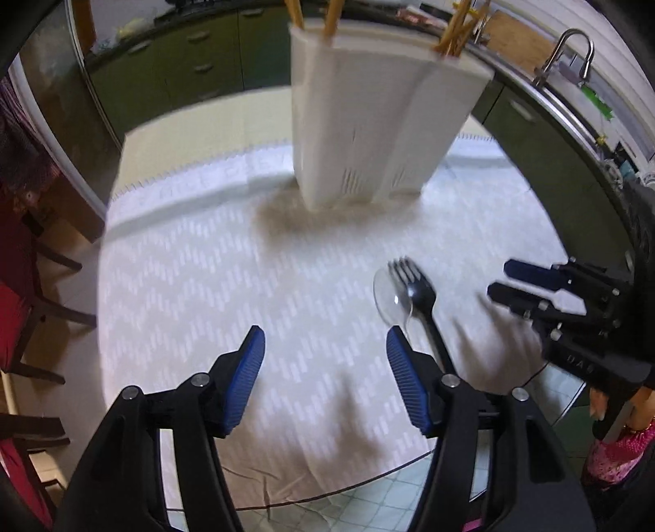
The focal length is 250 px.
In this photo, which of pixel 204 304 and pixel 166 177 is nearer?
pixel 204 304

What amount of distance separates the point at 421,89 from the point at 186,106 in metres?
1.630

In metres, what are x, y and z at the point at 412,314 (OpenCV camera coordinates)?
(0.072, 0.037, 0.198)

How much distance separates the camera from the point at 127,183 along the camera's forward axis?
0.231 m

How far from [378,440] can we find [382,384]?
4.6 cm

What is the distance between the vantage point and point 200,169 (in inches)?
9.54

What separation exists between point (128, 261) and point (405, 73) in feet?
0.906

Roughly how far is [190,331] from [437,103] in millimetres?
251

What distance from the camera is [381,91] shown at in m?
0.118

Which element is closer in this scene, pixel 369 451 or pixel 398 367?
pixel 398 367

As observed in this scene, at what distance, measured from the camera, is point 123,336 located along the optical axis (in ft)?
0.543

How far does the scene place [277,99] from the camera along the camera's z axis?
12.15 inches

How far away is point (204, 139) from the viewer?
26.5cm

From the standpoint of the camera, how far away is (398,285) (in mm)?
207

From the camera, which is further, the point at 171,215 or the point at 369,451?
the point at 171,215

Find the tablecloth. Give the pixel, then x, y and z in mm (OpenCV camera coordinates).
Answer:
(311, 287), at (-11, 14, 200)

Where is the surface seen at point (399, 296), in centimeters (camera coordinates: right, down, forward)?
(6.2, 2.2, 20.3)

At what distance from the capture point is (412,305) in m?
0.194
